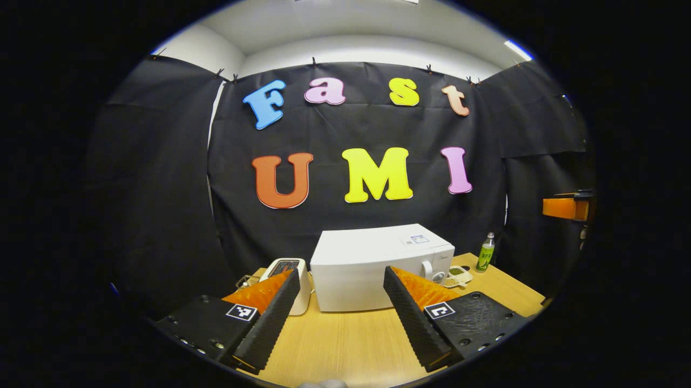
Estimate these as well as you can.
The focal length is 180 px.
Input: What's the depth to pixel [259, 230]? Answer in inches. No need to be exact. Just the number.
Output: 30
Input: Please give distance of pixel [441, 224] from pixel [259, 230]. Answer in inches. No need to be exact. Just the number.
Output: 37
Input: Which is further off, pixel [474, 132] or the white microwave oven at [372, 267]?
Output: pixel [474, 132]
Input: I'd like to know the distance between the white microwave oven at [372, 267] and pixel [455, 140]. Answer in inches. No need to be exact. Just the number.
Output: 35
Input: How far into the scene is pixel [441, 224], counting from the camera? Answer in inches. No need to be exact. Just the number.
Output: 32
